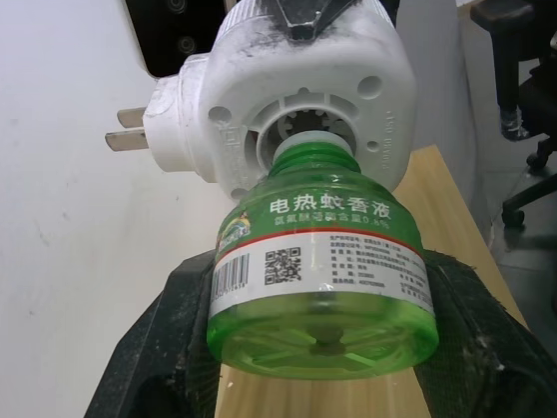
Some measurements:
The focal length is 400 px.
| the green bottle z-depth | 5.8 centimeters |
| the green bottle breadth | 3.7 centimeters |
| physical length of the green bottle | 5.6 centimeters |
